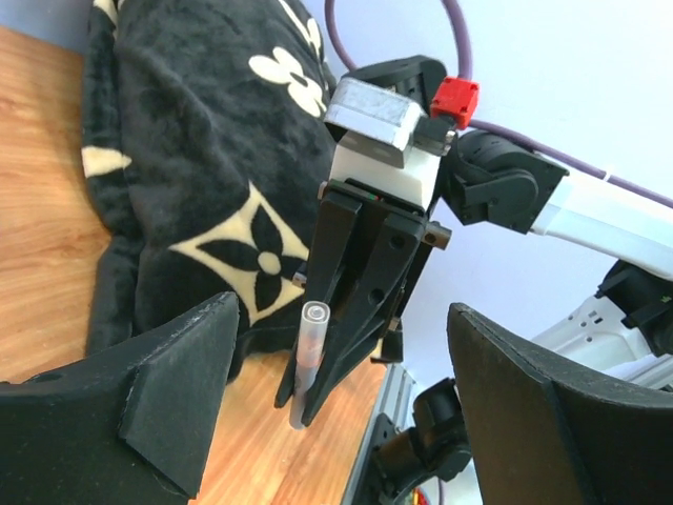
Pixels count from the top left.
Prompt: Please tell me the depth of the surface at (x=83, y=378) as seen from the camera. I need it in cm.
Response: 7.2 cm

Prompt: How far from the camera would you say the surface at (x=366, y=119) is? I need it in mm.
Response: 186 mm

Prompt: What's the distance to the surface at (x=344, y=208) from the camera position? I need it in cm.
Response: 21.9 cm

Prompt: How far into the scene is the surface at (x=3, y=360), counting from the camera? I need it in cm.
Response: 27.2 cm

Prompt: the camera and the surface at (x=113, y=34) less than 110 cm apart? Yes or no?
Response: Yes

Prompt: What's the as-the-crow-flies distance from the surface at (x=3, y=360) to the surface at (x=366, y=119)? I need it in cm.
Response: 28.6 cm

